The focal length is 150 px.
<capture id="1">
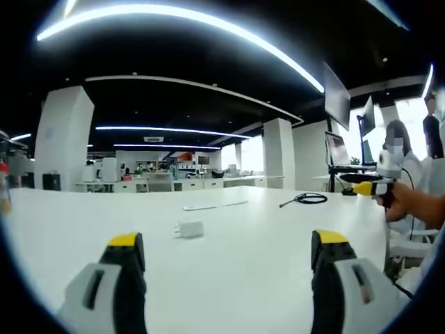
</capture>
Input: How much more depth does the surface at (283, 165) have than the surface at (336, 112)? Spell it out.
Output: Three hundred sixty-four centimetres
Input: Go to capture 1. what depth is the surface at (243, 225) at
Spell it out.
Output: Thirty-six centimetres
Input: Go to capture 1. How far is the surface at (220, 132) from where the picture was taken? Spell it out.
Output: Five hundred ninety-nine centimetres
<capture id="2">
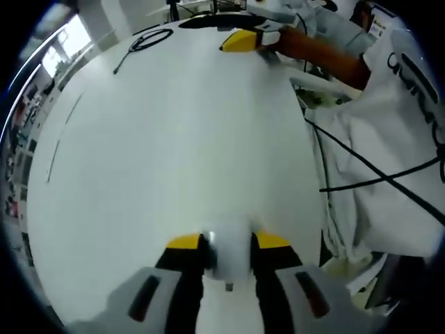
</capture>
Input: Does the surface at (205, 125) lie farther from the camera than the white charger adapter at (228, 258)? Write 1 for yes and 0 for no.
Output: 1
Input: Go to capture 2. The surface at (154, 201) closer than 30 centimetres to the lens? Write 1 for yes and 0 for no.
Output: 1
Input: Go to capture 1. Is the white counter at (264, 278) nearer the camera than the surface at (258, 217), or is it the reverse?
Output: The white counter at (264, 278)
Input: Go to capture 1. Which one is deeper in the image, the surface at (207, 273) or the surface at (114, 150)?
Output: The surface at (114, 150)
